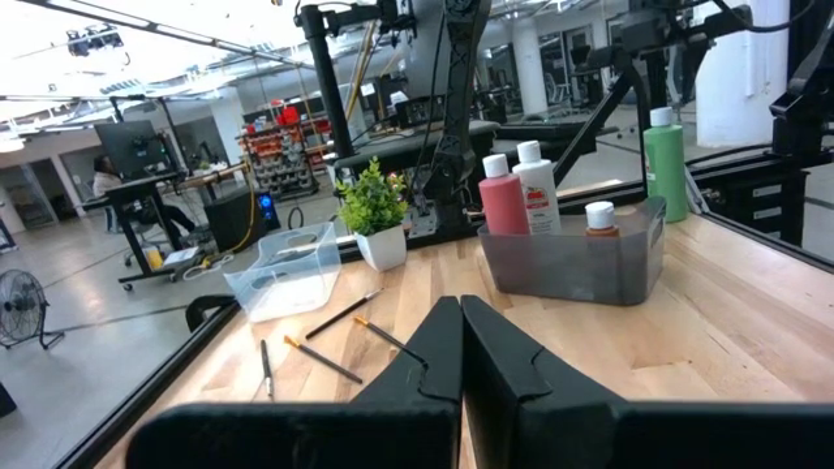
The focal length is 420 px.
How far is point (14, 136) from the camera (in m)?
4.383
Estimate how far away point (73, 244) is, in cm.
465.0
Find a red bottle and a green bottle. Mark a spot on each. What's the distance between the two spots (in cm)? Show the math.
Red bottle: pixel (502, 194), depth ≈ 50.2 cm
Green bottle: pixel (665, 136), depth ≈ 58.1 cm
Gap in the image plane ≈ 25.9 cm
Depth gap = 58.1 − 50.2 = 7.9 cm
Straight-line distance = √(gap in the image plane² + depth gap²) = √(25.9² + 7.9²) = 27.1 cm
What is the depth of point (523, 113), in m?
4.241
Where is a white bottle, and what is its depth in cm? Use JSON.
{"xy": [534, 170], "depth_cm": 52.9}
